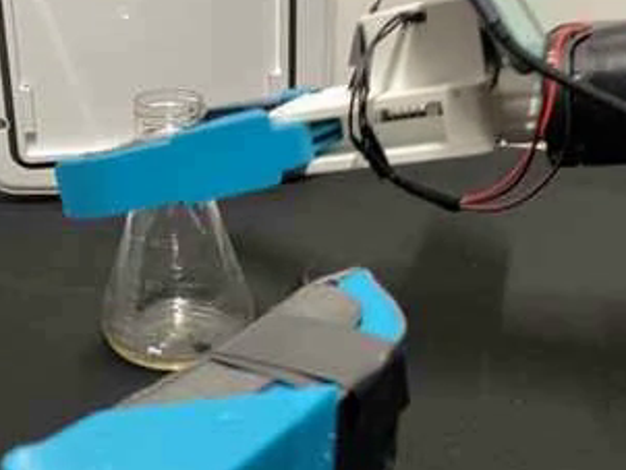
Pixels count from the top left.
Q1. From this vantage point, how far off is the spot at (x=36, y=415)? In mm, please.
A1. 429 millimeters

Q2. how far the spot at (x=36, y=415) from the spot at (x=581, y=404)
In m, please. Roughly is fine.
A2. 0.25 meters

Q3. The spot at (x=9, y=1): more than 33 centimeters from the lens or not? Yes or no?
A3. yes

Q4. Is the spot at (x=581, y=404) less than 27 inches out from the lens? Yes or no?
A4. yes

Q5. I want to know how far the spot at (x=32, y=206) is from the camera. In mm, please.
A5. 666 millimeters

